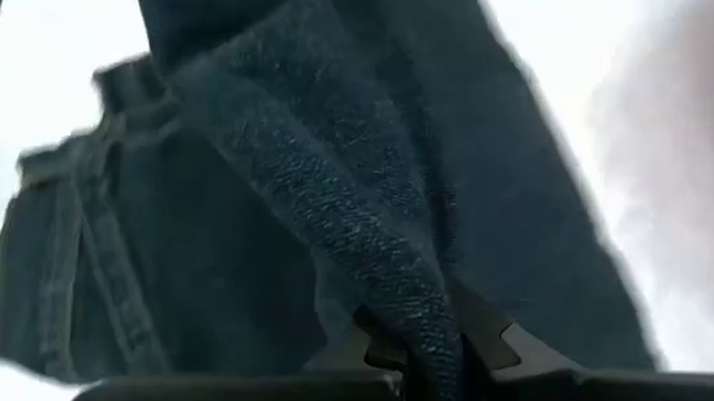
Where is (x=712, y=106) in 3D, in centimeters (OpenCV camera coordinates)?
(27.4, -7.3, 30.8)

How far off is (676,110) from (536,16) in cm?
13.0

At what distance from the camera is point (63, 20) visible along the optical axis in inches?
13.32

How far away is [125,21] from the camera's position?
337mm

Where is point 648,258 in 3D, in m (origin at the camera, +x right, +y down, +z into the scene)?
(0.206, 0.041, 0.281)

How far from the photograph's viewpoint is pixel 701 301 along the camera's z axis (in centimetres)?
27.3

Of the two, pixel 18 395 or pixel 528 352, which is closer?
pixel 528 352

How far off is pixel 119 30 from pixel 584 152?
36.7 cm

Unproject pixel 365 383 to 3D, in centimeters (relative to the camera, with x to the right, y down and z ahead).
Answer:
(0.1, 1.5, 3.2)

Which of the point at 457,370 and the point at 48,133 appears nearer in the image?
the point at 457,370

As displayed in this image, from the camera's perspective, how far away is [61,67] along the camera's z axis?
12.95 inches

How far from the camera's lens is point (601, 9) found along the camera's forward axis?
0.330m

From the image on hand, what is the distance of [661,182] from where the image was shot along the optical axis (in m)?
0.294

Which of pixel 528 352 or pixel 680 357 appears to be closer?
pixel 528 352

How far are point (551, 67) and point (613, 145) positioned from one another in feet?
0.249

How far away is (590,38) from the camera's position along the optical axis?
32.4 centimetres

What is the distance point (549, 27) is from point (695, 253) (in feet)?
0.659

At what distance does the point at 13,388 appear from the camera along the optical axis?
0.894ft

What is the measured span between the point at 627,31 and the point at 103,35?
411 millimetres

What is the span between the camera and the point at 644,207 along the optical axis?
0.953 ft

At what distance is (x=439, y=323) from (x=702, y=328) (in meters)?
0.306
